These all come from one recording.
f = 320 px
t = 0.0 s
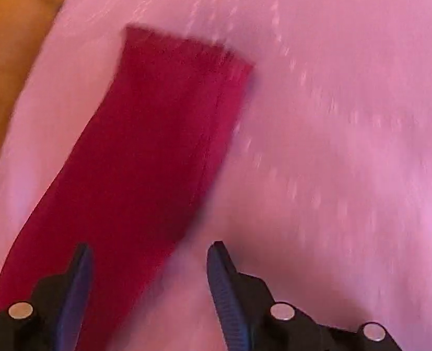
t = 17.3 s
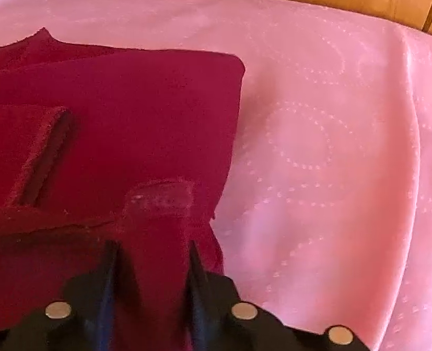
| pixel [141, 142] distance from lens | 17.9 centimetres |
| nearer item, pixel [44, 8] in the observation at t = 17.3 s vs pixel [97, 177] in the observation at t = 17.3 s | pixel [97, 177] in the observation at t = 17.3 s |
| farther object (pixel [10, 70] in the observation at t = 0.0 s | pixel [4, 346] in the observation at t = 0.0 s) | pixel [10, 70] in the observation at t = 0.0 s |
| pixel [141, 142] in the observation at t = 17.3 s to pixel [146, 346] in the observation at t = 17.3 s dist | 11.3 centimetres |
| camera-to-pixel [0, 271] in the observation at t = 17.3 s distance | 11.9 centimetres |
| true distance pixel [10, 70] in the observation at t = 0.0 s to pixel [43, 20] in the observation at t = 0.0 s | 8.2 centimetres |
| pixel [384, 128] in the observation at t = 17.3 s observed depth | 25.7 centimetres |
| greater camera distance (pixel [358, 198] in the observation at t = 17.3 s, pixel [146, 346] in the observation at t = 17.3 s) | pixel [358, 198] in the observation at t = 17.3 s |
